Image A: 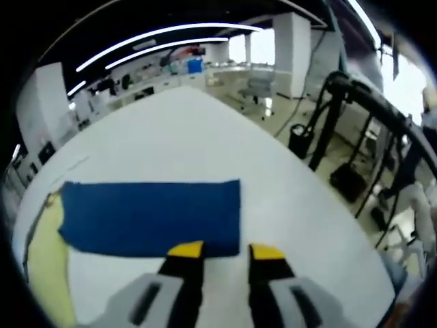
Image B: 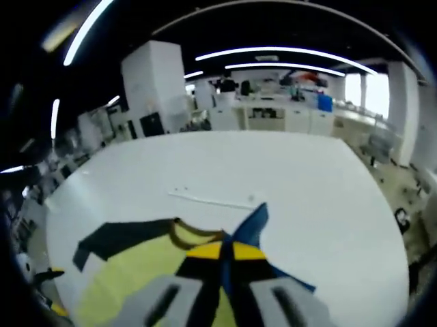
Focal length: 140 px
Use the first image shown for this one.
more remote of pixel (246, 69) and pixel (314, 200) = Pixel (246, 69).
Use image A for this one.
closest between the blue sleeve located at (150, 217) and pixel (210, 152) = The blue sleeve located at (150, 217).
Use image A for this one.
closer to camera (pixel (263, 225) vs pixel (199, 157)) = Pixel (263, 225).
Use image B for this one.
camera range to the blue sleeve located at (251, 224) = 0.150 meters.
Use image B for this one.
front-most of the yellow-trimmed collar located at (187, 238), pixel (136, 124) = The yellow-trimmed collar located at (187, 238).
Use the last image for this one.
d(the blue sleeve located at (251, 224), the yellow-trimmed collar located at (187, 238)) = 0.191 meters.
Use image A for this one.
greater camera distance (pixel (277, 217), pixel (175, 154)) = Pixel (175, 154).
